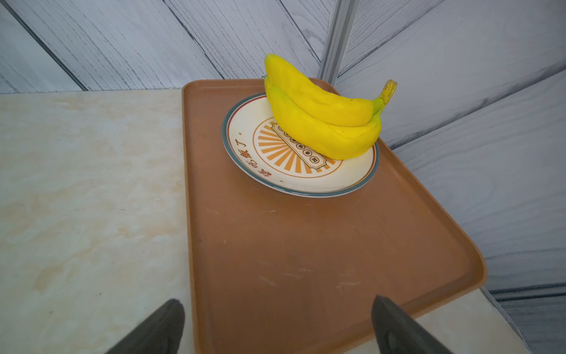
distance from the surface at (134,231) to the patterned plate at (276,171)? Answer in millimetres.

approximately 142 millimetres

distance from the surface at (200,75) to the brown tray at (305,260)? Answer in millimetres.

approximately 346 millimetres

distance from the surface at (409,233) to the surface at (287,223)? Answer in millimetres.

approximately 128 millimetres

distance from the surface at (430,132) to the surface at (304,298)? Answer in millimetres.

approximately 281 millimetres

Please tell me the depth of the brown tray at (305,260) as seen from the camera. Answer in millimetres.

approximately 174 millimetres

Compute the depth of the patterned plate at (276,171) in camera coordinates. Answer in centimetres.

approximately 22.0 centimetres

